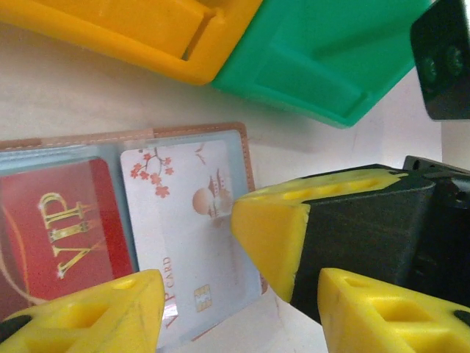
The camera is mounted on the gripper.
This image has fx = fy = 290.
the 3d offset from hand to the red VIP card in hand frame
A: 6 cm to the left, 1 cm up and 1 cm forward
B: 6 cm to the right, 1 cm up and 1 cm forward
A
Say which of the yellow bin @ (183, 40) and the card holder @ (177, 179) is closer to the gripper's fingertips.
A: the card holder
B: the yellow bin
A
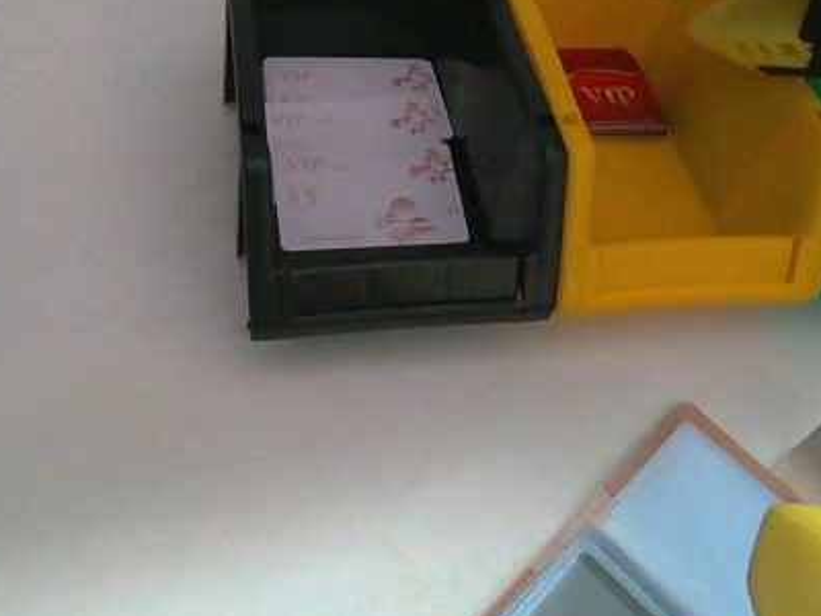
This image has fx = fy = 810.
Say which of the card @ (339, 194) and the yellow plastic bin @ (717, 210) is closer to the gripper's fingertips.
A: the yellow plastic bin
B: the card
B
